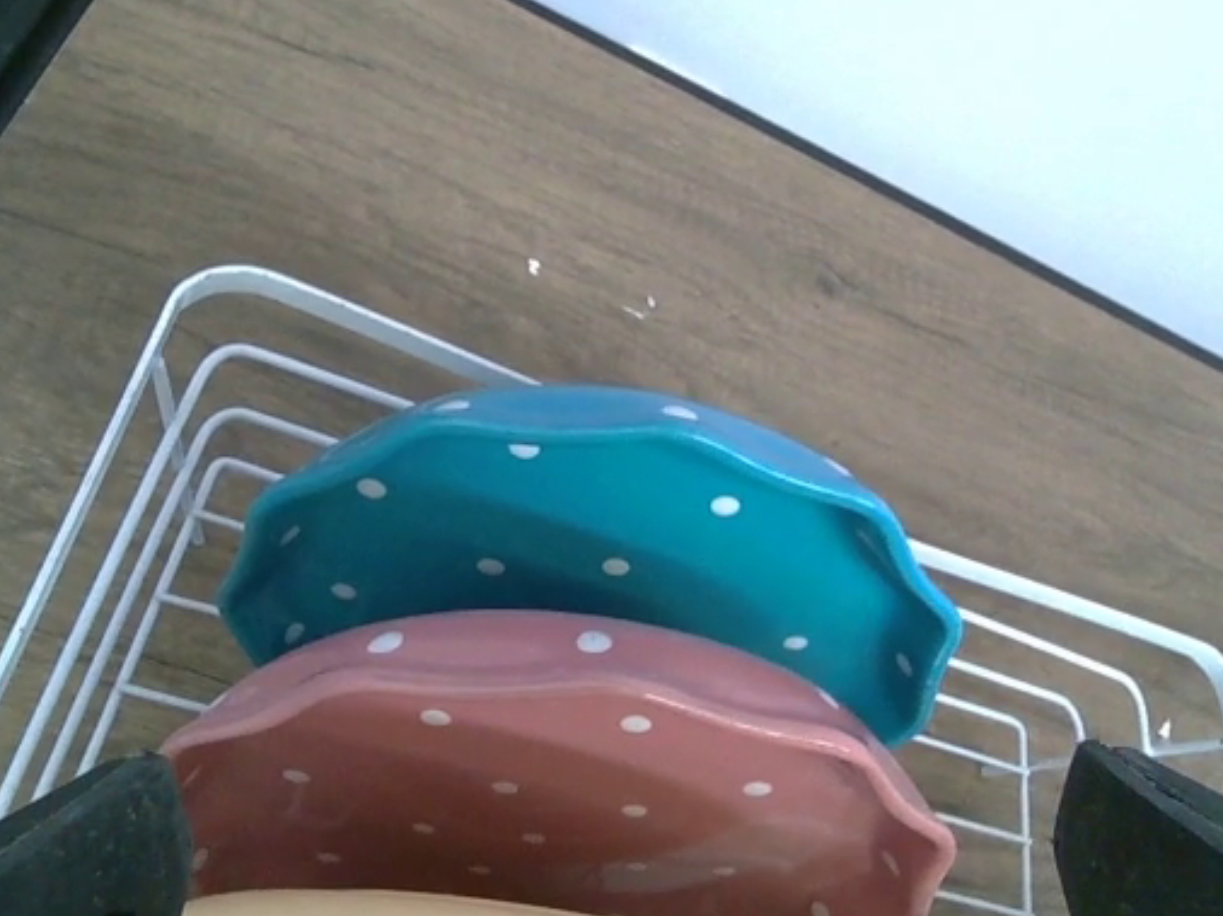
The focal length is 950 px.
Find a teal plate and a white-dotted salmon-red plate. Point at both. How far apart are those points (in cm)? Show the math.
Teal plate: at (593, 501), depth ≈ 22.8 cm
White-dotted salmon-red plate: at (641, 774), depth ≈ 22.1 cm
Difference in the image plane ≈ 6.4 cm
Depth difference = 22.8 - 22.1 = 0.7 cm
Total distance = √(difference in the image plane² + depth difference²) = √(6.4² + 0.7²) = 6.4 cm
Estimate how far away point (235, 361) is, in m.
0.36
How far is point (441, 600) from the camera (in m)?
0.26
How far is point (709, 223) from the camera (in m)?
0.51
